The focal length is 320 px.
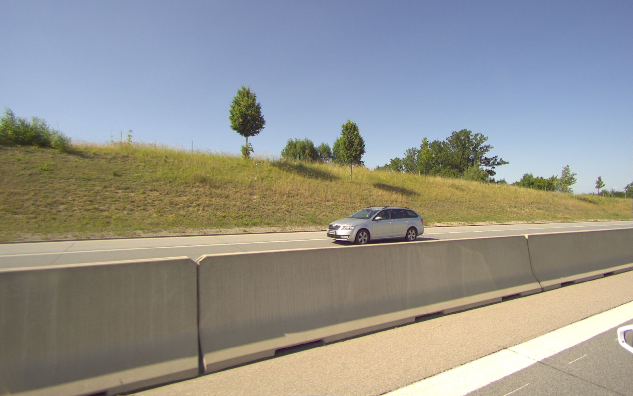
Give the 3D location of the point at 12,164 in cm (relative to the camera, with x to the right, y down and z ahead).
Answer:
(-1752, -200, 1857)

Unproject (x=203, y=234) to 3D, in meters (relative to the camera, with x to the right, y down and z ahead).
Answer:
(-5.15, 1.48, 14.52)

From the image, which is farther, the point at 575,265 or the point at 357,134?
the point at 357,134

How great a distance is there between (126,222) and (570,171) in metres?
59.8

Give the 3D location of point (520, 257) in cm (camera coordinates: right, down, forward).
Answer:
(374, 101, 604)

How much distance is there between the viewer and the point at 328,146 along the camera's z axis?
5464 centimetres

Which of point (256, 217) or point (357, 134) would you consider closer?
point (256, 217)

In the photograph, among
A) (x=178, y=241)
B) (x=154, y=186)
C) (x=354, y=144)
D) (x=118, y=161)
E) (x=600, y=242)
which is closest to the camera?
(x=600, y=242)

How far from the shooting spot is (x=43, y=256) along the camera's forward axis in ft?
29.0

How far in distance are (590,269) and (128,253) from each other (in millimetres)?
11771

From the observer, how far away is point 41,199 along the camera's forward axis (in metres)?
16.3

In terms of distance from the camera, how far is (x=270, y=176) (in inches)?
1044

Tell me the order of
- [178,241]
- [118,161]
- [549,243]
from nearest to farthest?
[549,243]
[178,241]
[118,161]

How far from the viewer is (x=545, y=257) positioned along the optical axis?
21.5 ft

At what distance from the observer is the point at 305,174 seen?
2909cm

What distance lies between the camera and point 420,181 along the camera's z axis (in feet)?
122

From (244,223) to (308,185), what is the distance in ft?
29.3

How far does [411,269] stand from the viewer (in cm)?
456

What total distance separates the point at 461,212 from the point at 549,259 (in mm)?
25715

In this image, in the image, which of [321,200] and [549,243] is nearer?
[549,243]

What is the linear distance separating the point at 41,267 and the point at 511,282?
9941 millimetres

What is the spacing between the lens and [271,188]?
24.0 meters

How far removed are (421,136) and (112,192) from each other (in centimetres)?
3121
